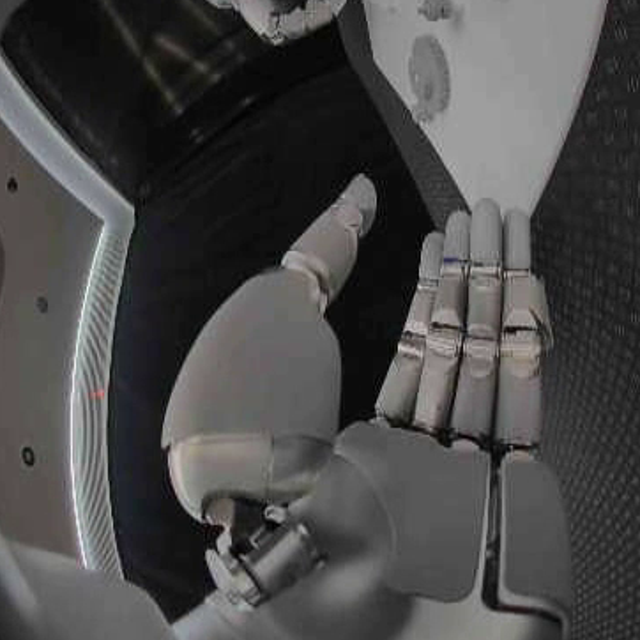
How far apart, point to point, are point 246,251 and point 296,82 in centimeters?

Approx. 104.8 centimetres

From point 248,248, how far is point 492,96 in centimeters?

Approx. 115.9 centimetres

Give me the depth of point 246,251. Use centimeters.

Approx. 114.4 centimetres

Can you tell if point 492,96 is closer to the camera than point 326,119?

Yes

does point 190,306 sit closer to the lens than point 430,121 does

No

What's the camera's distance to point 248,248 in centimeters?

Approx. 114.7 centimetres

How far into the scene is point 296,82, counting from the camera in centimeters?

Approx. 130.1 centimetres

